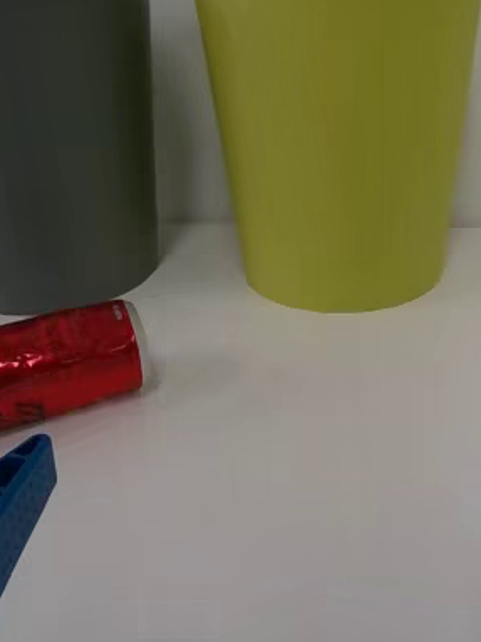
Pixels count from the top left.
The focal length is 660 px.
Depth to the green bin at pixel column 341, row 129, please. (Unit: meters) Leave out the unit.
0.389
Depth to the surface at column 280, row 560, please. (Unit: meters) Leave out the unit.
0.279
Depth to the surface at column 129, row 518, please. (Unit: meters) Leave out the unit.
0.308
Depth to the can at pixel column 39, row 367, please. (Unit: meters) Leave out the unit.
0.354
